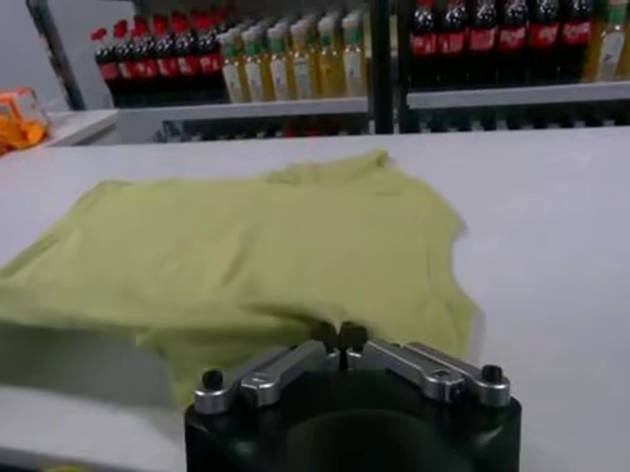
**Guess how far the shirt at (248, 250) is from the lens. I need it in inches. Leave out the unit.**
18.3

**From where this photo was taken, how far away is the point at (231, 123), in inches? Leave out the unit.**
60.5

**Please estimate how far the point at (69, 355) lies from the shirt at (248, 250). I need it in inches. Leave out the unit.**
7.5

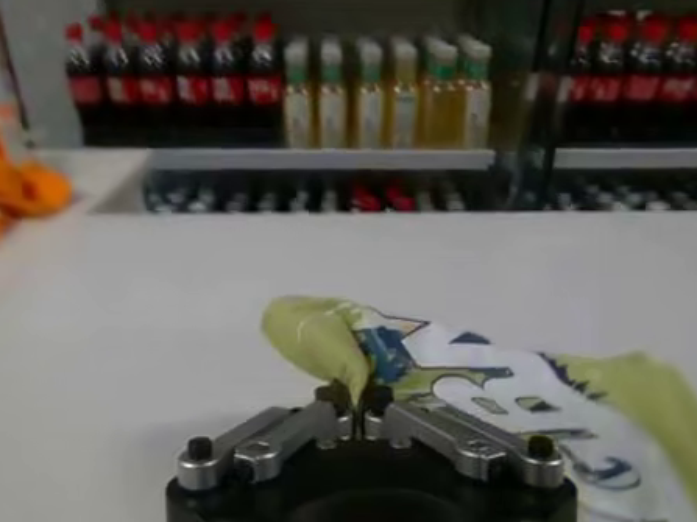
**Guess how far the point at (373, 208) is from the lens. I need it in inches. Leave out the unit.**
44.2

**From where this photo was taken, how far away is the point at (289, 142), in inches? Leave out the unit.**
41.5

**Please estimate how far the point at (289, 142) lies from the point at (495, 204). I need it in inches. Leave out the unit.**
17.7

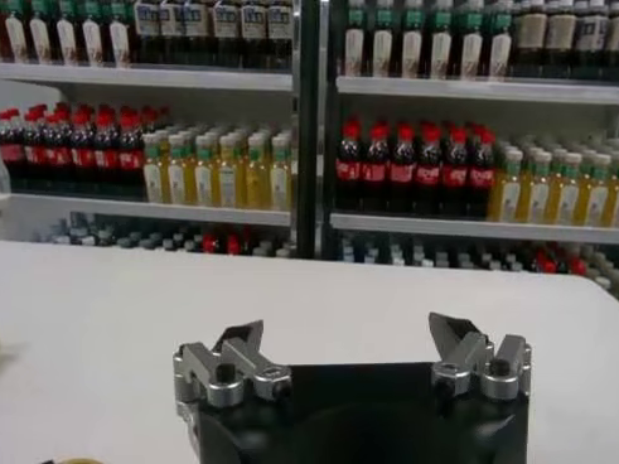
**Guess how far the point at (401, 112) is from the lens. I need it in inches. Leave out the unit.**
52.4

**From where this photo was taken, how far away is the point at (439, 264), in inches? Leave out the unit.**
47.3

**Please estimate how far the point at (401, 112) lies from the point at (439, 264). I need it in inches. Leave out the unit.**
19.7

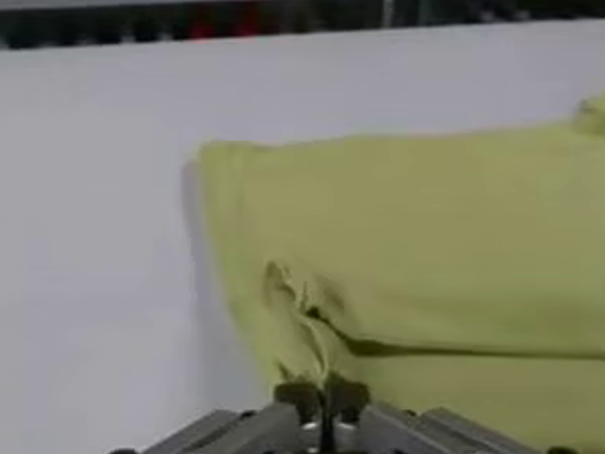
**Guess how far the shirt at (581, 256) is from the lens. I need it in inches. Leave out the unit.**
12.6

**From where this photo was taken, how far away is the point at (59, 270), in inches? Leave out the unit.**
13.1

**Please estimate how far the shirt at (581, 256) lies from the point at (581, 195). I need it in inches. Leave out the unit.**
2.4

